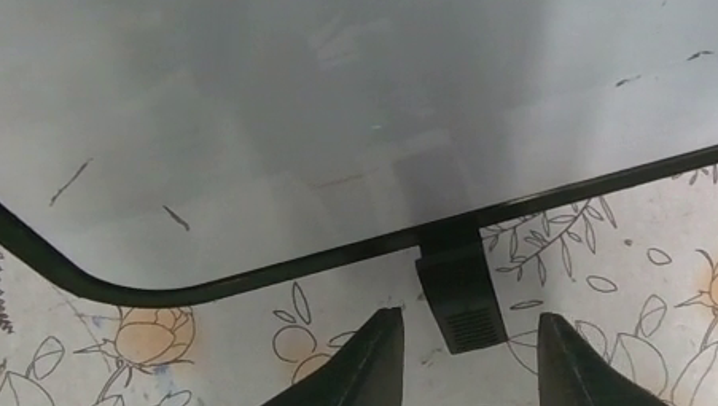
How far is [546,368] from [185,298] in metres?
0.072

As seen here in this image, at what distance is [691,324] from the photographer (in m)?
0.154

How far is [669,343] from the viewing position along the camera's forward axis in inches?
6.08

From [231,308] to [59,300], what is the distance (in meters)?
0.039

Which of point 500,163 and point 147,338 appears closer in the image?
point 500,163

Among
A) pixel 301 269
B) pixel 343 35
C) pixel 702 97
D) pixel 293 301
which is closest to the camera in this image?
pixel 343 35

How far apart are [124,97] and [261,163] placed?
22mm

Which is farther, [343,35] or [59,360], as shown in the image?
[59,360]

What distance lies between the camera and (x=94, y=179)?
0.365ft

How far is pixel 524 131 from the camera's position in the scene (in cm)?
11.5

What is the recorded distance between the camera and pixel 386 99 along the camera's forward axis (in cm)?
10.5

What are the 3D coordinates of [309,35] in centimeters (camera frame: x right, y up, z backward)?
(-0.6, 2.2, -9.4)

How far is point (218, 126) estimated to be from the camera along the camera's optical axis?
10.5 cm

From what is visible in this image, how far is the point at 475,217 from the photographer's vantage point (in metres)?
0.134

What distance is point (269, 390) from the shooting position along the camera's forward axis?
164 mm

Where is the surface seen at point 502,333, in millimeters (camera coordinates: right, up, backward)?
(30, -27, -140)

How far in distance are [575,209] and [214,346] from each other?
91mm

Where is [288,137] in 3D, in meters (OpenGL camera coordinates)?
(-0.010, 0.010, -0.109)

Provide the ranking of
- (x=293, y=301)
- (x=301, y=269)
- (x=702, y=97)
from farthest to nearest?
(x=293, y=301) → (x=301, y=269) → (x=702, y=97)

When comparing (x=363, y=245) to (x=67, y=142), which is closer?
(x=67, y=142)

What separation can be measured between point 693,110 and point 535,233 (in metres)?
0.051

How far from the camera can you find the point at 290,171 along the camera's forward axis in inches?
4.51

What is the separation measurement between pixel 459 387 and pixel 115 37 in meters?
0.107
